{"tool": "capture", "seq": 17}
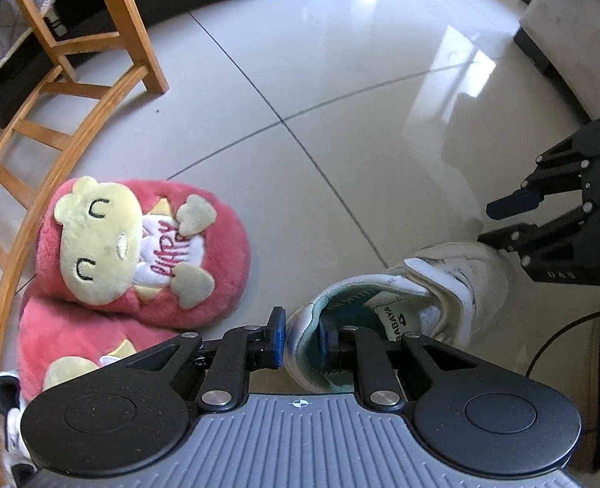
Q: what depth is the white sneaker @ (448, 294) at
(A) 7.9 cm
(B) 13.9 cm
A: (B) 13.9 cm
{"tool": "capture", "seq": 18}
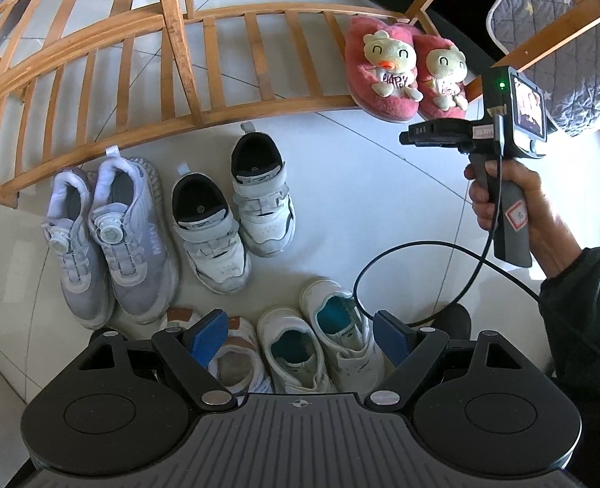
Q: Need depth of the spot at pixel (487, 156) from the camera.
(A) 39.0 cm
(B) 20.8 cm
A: (B) 20.8 cm
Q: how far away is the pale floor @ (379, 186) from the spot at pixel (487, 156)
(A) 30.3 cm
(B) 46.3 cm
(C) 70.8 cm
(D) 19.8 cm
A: (D) 19.8 cm
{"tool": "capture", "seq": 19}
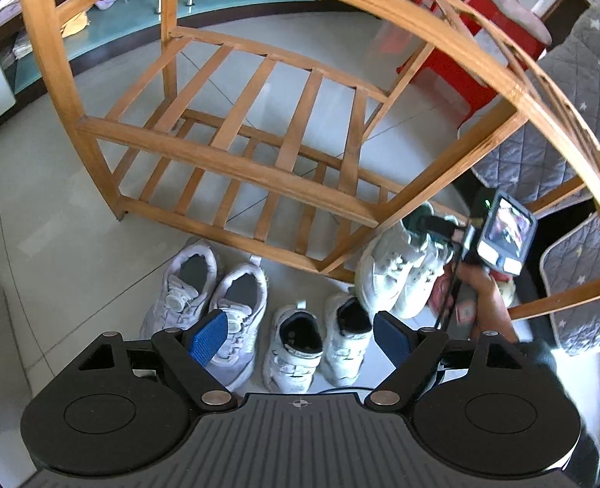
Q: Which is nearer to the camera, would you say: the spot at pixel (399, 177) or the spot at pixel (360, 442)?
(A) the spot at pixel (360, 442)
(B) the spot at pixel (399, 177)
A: (A) the spot at pixel (360, 442)
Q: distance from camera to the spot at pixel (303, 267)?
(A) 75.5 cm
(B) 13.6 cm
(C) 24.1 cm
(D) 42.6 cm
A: (D) 42.6 cm
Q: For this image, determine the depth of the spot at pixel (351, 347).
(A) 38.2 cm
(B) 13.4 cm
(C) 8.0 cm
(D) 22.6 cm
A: (A) 38.2 cm
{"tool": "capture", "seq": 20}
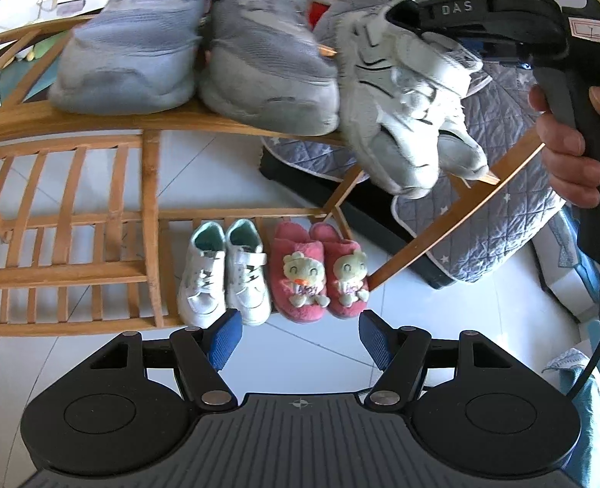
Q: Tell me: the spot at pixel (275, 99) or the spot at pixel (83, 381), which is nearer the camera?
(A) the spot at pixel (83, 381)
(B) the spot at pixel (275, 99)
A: (A) the spot at pixel (83, 381)
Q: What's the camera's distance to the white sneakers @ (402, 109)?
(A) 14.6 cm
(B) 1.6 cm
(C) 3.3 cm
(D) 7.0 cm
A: (A) 14.6 cm
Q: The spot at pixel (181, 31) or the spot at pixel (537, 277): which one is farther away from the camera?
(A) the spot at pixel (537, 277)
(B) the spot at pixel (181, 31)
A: (A) the spot at pixel (537, 277)
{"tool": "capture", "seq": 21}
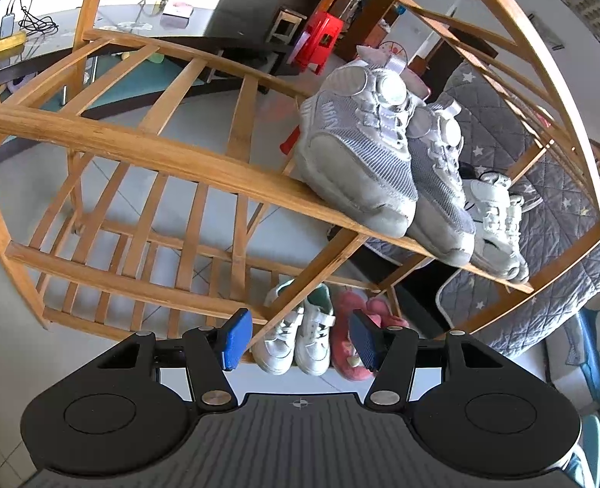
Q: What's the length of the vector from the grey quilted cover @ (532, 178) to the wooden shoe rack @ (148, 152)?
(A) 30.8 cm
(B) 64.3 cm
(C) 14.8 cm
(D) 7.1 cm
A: (B) 64.3 cm
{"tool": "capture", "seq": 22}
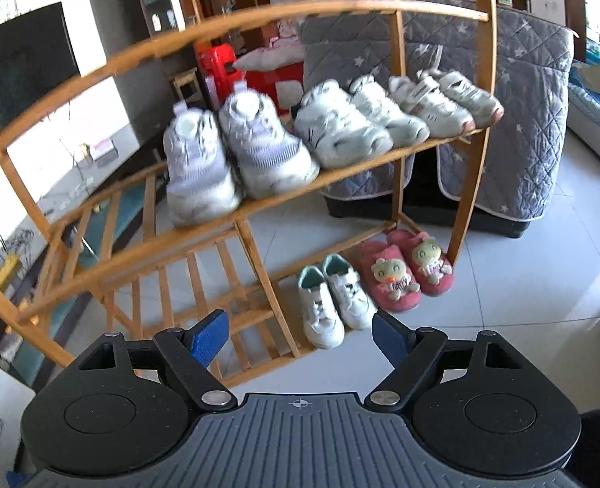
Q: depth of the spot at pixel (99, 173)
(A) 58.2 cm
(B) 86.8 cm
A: (B) 86.8 cm
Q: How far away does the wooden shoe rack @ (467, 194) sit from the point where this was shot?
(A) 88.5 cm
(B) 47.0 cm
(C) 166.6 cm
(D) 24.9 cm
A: (B) 47.0 cm
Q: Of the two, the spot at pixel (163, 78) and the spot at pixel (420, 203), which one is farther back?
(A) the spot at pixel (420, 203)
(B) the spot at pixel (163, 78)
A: (B) the spot at pixel (163, 78)
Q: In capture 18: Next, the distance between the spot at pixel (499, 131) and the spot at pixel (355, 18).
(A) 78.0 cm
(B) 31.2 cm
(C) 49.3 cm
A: (B) 31.2 cm
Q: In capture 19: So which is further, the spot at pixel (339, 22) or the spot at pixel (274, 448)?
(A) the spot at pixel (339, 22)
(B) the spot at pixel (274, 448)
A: (A) the spot at pixel (339, 22)
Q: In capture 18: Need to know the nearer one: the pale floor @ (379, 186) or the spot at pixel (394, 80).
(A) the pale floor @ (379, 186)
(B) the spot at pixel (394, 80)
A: (B) the spot at pixel (394, 80)
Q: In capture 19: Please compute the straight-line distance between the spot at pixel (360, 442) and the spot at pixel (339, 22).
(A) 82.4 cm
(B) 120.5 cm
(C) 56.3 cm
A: (B) 120.5 cm
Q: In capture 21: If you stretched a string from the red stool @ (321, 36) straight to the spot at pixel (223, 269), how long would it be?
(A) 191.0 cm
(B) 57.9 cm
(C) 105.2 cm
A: (A) 191.0 cm
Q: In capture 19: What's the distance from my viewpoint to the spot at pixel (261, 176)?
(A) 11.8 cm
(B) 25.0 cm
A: (B) 25.0 cm
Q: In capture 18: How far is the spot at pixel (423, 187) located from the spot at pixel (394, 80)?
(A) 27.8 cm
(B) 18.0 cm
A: (B) 18.0 cm
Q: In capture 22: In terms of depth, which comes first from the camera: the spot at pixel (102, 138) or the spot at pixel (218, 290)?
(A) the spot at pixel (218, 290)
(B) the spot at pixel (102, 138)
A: (A) the spot at pixel (218, 290)
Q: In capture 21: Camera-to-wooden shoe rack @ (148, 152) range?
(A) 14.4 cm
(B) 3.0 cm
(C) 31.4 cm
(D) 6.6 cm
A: (A) 14.4 cm
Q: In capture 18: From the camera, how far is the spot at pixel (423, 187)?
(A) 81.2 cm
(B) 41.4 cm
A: (B) 41.4 cm
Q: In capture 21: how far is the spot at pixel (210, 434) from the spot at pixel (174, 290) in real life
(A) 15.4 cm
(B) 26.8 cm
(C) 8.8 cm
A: (B) 26.8 cm
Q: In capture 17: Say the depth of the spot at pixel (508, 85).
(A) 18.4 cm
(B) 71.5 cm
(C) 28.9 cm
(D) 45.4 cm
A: (C) 28.9 cm
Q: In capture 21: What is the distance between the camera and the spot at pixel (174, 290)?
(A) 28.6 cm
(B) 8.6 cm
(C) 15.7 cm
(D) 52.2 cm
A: (A) 28.6 cm
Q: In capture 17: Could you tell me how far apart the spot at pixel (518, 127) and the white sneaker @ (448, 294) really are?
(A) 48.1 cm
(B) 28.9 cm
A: (B) 28.9 cm
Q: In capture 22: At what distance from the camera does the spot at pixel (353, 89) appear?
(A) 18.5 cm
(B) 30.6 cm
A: (B) 30.6 cm
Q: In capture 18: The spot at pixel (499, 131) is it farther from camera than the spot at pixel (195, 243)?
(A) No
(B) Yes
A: (A) No
